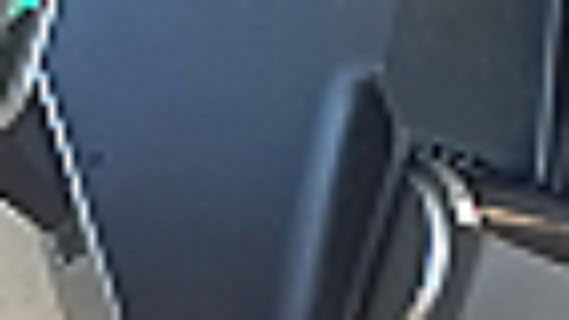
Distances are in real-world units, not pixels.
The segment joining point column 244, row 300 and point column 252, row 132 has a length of 102 millimeters.
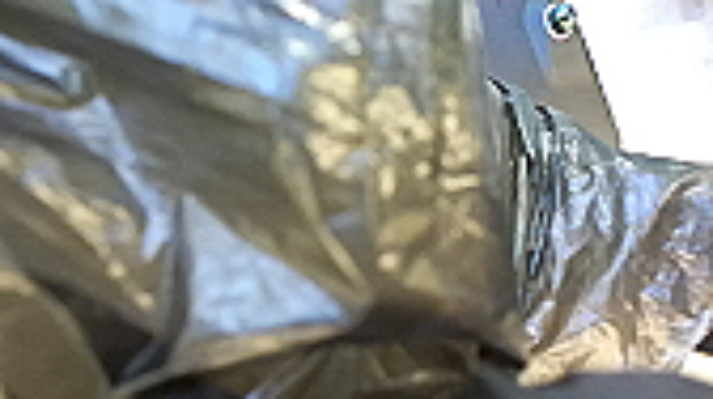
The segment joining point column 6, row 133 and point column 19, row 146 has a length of 4 millimeters.
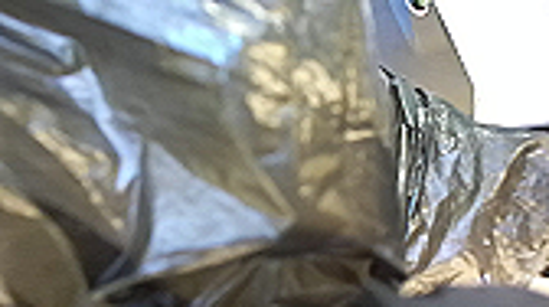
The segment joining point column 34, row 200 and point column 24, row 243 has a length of 14 millimeters.
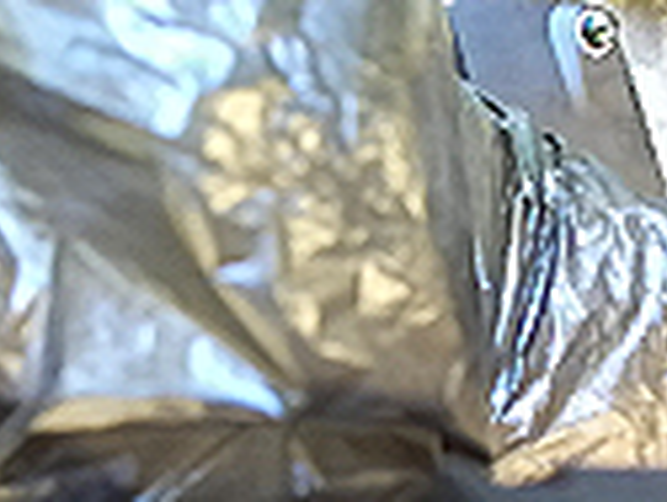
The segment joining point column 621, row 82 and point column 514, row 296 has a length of 526 millimeters.
